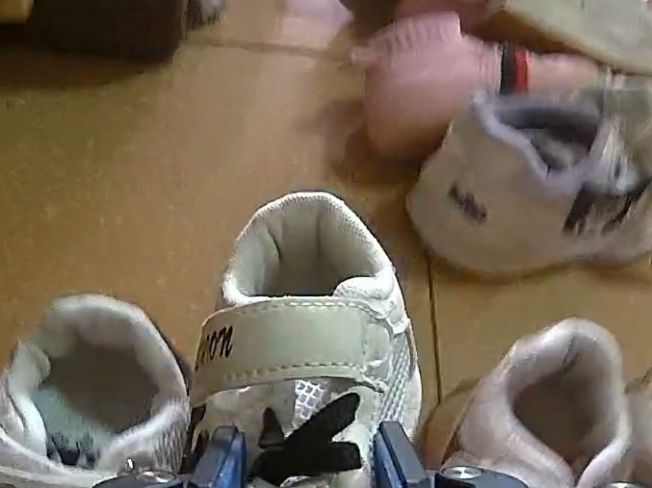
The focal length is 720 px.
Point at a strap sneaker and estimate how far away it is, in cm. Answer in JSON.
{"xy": [531, 184], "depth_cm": 28.9}
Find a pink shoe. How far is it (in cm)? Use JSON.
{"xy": [423, 66], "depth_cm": 33.3}
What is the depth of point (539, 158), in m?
0.313
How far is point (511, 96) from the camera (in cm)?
31.8
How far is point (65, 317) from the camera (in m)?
0.219
